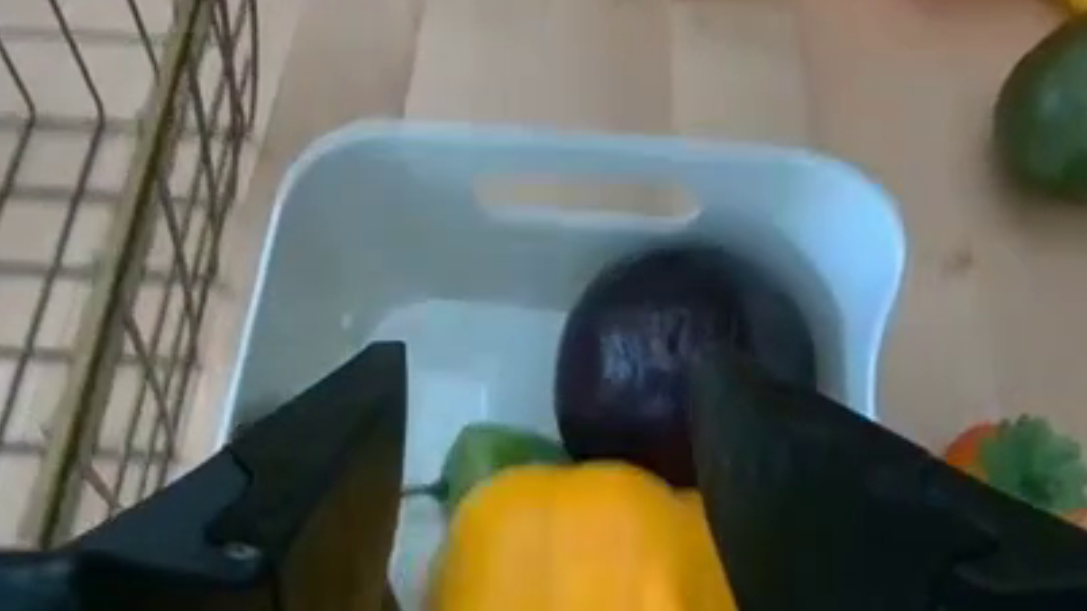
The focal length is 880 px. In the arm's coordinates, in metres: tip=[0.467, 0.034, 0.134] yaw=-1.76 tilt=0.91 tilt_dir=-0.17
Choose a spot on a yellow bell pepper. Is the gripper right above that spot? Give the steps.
Yellow bell pepper: at (593, 582)
Going straight down, the gripper lands at: (542, 521)
Error right in the image ~ 0.009 m
Error up in the image ~ -0.013 m
Image right, in the arm's axes = (cos(yaw), sin(yaw)) = (cos(-1.76), sin(-1.76)) = (-0.188, -0.982)
Image up, in the arm's axes = (-sin(yaw), cos(yaw)) = (0.982, -0.188)
Move = error right * image right + error up * image up = 0.009 * (-0.188, -0.982) + (-0.013) * (0.982, -0.188) = (-0.014, -0.006) m
Target = tip + move = (0.467, 0.034) + (-0.014, -0.006) = (0.453, 0.028) m
Distance to move = sqrt((-0.014)**2 + (-0.006)**2) = 0.015 m
Lined up (within 0.02 m)? 0.015 < 0.02, so yes
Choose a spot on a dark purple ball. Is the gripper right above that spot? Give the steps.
Dark purple ball: at (671, 352)
Going straight down, the gripper lands at: (542, 521)
Error right in the image ~ 0.030 m
Error up in the image ~ 0.038 m
Image right, in the arm's axes = (cos(yaw), sin(yaw)) = (cos(-1.76), sin(-1.76)) = (-0.188, -0.982)
Image up, in the arm's axes = (-sin(yaw), cos(yaw)) = (0.982, -0.188)
Move = error right * image right + error up * image up = 0.030 * (-0.188, -0.982) + 0.038 * (0.982, -0.188) = (0.032, -0.037) m
Target = tip + move = (0.467, 0.034) + (0.032, -0.037) = (0.499, -0.003) m
Distance to move = sqrt(0.032**2 + (-0.037)**2) = 0.049 m
Lined up (within 0.02 m)? 0.049 >= 0.02, so no
